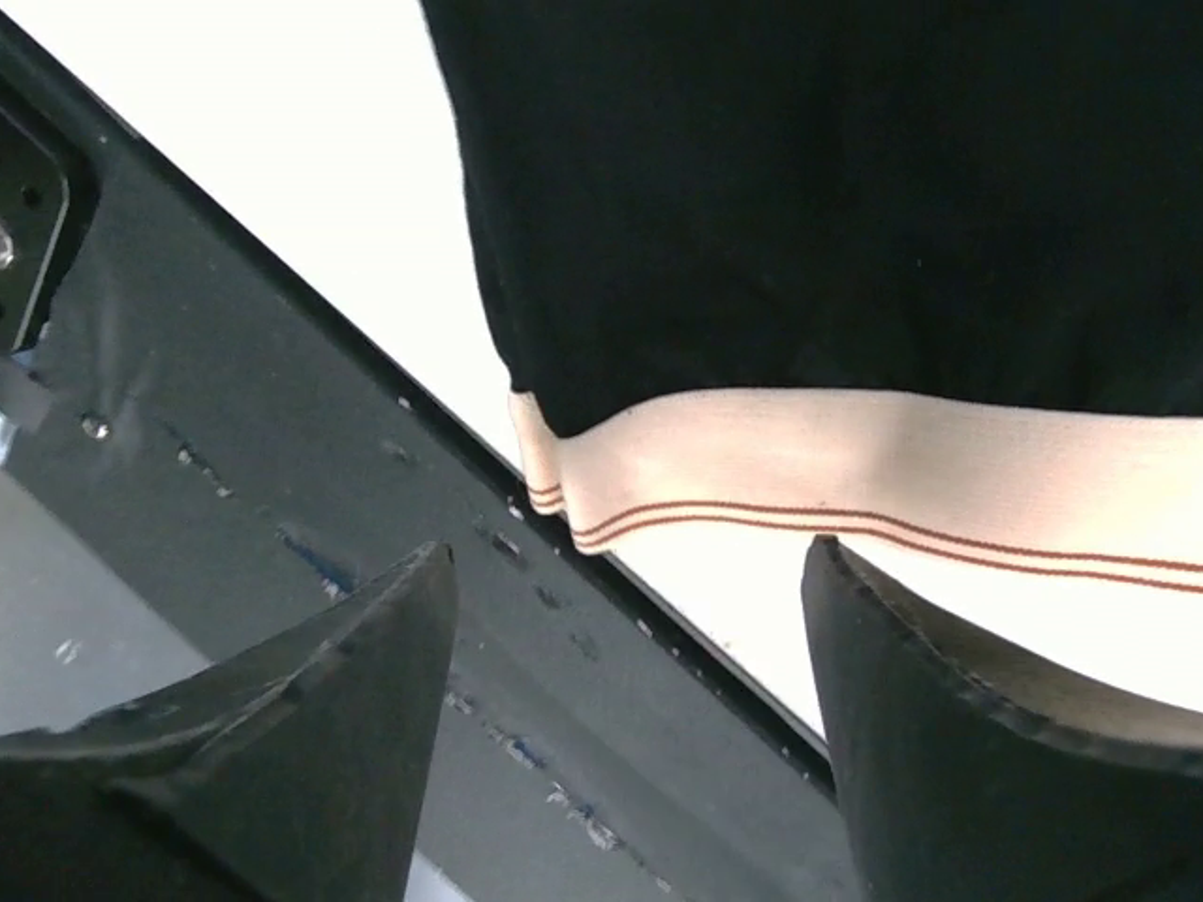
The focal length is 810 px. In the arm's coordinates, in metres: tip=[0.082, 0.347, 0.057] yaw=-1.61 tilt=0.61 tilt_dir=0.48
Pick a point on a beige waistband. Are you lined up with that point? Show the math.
Beige waistband: at (1147, 502)
Spot straight below the gripper: (676, 467)
Offset right in the picture ≈ 0.095 m
Offset up in the picture ≈ 0.004 m
Picture right, in the arm's axes = (cos(yaw), sin(yaw)) = (cos(-1.61), sin(-1.61)) = (-0.039, -0.999)
Picture up, in the arm's axes = (-sin(yaw), cos(yaw)) = (0.999, -0.039)
Move = offset right · picture right + offset up · picture up = 0.095 · (-0.039, -0.999) + 0.004 · (0.999, -0.039) = (0.000, -0.095) m
Goal = tip + move = (0.082, 0.347) + (0.000, -0.095) = (0.082, 0.252) m
Length of the move = √(0.000² + (-0.095)²) = 0.095 m
Lined up (within 0.02 m)? 0.095 ≥ 0.02, so no
